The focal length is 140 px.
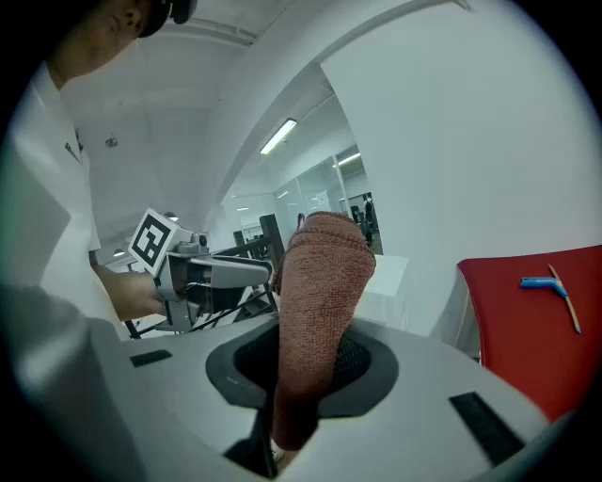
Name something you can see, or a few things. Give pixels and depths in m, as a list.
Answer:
- rust-brown terry cloth (315, 310): 0.069 m

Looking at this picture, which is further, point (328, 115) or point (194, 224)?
point (194, 224)

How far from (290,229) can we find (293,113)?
3095 mm

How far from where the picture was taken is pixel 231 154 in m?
1.62

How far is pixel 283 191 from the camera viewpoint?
4.20 meters

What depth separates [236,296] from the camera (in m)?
0.21

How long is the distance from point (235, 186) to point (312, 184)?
7.196ft

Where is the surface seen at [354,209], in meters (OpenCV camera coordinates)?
(1.320, -0.869, 3.584)

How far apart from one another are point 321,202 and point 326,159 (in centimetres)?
99.8

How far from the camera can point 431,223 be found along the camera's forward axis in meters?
0.52

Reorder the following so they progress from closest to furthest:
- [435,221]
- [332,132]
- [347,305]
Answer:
[347,305] → [435,221] → [332,132]

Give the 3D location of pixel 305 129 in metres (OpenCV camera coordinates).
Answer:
(0.027, -2.689, 2.862)

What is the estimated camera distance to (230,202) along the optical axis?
3.64 m

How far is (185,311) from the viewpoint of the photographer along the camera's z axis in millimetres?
145

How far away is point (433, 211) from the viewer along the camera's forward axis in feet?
1.65

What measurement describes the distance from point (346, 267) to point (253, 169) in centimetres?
462.6

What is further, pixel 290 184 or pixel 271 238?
pixel 290 184

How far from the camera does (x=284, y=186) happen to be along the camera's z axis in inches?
160.98
